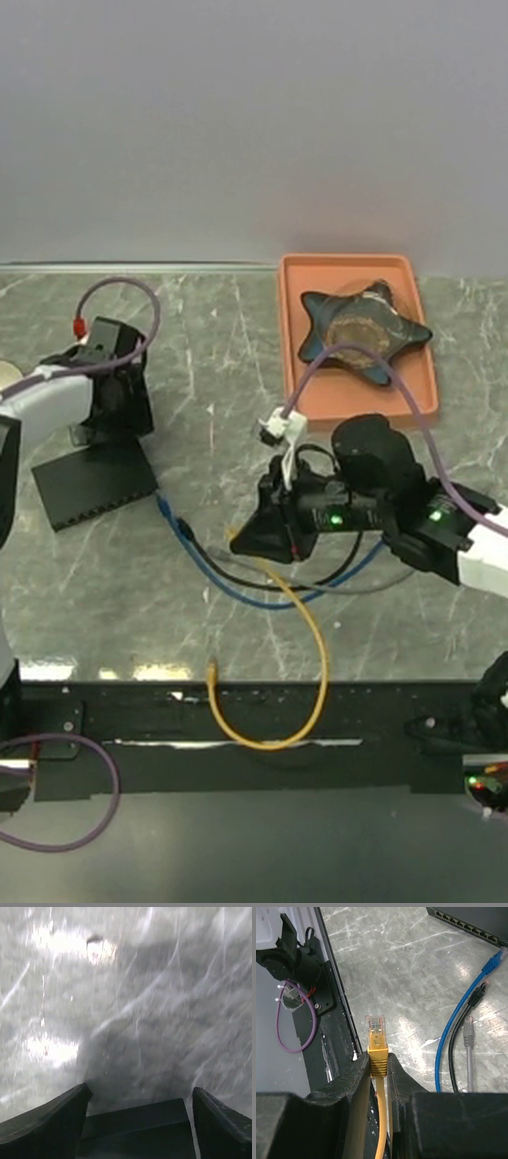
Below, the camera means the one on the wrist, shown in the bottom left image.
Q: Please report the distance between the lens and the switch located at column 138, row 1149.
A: I'd say 14.1 centimetres.
